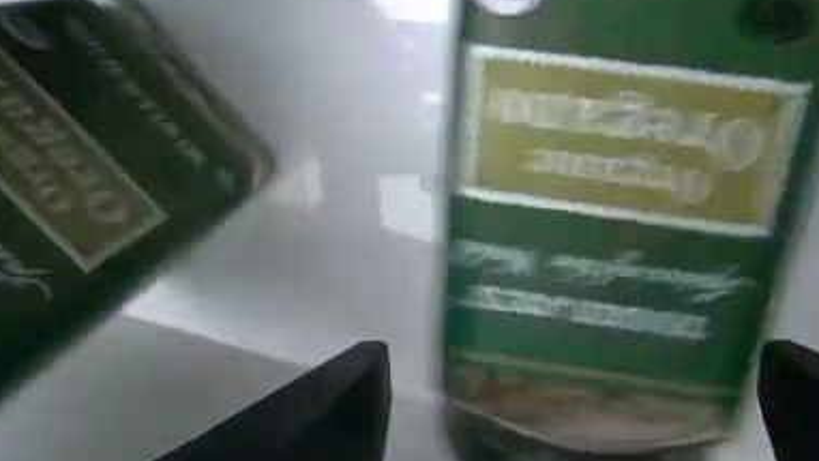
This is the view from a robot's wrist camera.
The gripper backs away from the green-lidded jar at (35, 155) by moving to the right.
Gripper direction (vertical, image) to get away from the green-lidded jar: down.
